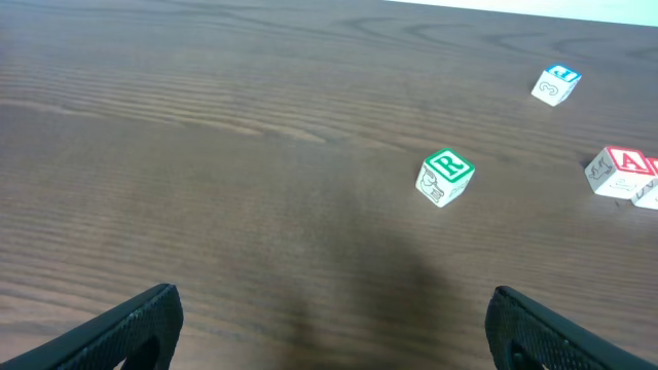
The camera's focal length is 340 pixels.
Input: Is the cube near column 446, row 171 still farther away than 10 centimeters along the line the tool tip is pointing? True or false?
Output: true
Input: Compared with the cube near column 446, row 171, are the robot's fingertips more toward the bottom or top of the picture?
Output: The robot's fingertips are closer to the bottom edge than the cube near column 446, row 171.
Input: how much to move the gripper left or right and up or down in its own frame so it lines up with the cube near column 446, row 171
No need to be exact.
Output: Shift 9 centimeters right and 3 centimeters down.
